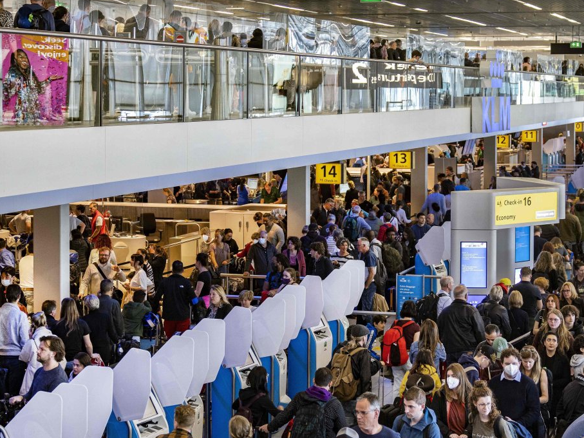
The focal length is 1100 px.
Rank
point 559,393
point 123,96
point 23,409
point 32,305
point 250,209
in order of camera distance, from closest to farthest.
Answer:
point 23,409 < point 559,393 < point 123,96 < point 32,305 < point 250,209

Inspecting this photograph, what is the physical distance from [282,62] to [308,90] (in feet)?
3.68

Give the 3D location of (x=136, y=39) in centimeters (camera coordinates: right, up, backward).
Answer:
(-175, 202, -1258)

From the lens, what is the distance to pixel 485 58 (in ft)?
92.0

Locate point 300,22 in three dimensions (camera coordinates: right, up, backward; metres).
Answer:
(0.14, 3.14, -17.78)

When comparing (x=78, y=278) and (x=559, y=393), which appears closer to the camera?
(x=559, y=393)

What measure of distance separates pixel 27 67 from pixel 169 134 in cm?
279

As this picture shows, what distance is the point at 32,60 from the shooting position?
10.7 metres

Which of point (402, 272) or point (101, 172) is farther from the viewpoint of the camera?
point (402, 272)

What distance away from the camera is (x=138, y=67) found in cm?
1258

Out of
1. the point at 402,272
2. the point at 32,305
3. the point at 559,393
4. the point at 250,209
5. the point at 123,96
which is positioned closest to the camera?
the point at 559,393

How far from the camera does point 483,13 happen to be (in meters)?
37.1

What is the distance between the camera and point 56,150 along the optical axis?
11.1 meters

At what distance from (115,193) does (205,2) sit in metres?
22.6

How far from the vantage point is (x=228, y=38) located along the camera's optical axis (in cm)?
1649

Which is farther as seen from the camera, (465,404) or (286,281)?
(286,281)

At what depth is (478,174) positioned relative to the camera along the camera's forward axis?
34.5 meters

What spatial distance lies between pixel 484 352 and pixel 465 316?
1.80 metres

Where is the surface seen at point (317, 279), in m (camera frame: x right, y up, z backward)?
(0.30, -0.71, -12.89)

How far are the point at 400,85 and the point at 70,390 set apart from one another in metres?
13.9

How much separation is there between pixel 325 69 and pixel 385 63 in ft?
8.32

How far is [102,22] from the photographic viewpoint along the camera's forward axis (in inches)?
539

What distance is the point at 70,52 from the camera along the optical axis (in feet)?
37.3
